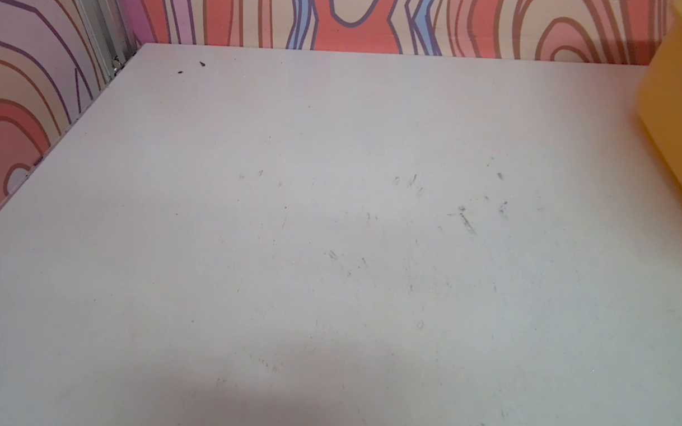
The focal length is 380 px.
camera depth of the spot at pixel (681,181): 273 millimeters
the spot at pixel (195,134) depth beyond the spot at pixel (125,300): 108 millimeters
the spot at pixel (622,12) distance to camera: 409 millimeters
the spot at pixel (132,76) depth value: 352 millimeters
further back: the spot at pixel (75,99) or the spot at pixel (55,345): the spot at pixel (75,99)
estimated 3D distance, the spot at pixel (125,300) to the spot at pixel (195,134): 150 millimeters
